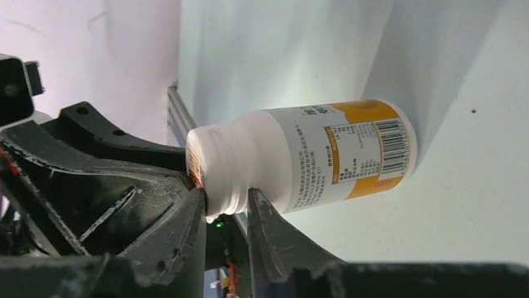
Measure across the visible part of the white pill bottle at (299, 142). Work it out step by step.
Actual span ~ 4.6 cm
Edges: (296, 107), (307, 207)
Span in the image = sqrt((307 - 296)**2 + (207 - 107)**2) = 101 px
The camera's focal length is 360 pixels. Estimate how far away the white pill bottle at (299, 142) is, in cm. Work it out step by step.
Depth = focal length * actual span / span in the image = 360 * 4.6 / 101 = 16.4 cm
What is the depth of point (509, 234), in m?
0.137
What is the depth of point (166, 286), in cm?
6.2
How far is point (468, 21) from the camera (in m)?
0.141
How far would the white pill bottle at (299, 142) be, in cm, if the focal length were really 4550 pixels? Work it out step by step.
Depth = focal length * actual span / span in the image = 4550 * 4.6 / 101 = 207.2 cm
